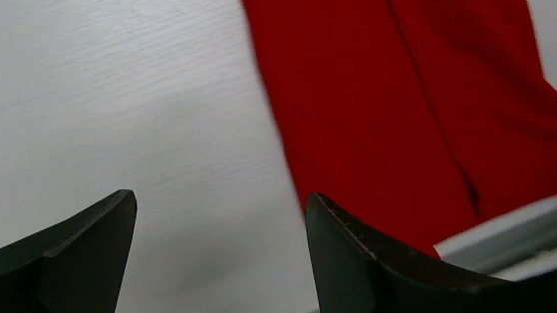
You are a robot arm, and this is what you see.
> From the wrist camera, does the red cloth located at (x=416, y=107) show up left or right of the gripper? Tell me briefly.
For the red cloth, it's right.
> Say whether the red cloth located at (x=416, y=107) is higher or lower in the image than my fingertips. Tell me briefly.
The red cloth located at (x=416, y=107) is higher in the image.
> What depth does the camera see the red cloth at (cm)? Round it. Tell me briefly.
Somewhere near 29 centimeters.
